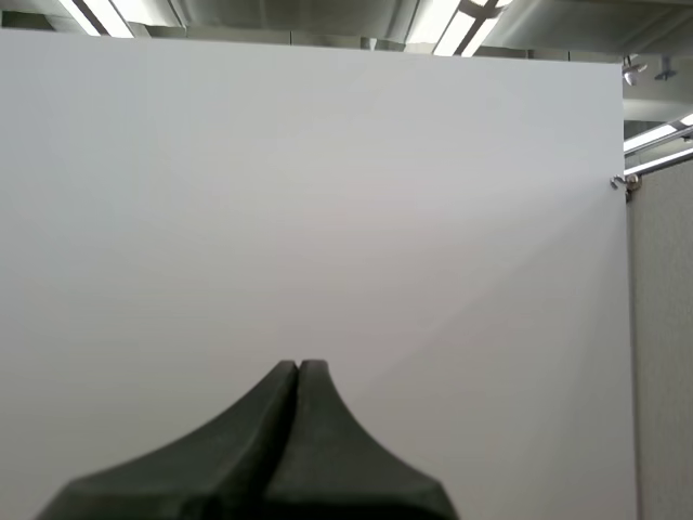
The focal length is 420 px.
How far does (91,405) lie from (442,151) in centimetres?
50.1

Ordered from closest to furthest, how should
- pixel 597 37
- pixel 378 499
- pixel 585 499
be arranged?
pixel 378 499
pixel 585 499
pixel 597 37

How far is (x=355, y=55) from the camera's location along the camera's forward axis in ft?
1.67

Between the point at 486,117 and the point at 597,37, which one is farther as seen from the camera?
the point at 597,37

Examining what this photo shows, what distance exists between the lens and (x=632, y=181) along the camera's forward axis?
0.52m

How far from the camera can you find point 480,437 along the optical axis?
19.98 inches

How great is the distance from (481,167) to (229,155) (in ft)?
1.00

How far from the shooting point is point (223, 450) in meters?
0.07

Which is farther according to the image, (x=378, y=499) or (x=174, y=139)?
(x=174, y=139)

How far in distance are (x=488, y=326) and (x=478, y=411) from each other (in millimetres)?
103

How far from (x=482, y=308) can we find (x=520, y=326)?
0.05 meters

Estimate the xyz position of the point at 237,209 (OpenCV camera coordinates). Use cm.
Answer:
(-13.0, -6.4, 48.8)

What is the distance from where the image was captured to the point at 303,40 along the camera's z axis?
10.012ft

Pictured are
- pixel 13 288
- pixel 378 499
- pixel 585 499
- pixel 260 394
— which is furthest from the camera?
pixel 585 499

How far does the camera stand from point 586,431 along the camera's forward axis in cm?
52.0

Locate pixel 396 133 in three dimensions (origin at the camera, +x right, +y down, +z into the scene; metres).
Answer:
(0.058, -0.159, 0.510)

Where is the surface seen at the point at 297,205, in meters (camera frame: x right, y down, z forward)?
(-0.061, -0.070, 0.495)

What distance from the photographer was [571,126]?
530mm

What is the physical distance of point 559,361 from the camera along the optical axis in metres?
0.52

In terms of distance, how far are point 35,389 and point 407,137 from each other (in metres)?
0.51

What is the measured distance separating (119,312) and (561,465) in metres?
0.56

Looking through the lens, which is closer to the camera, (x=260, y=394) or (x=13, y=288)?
(x=260, y=394)

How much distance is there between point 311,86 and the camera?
503mm
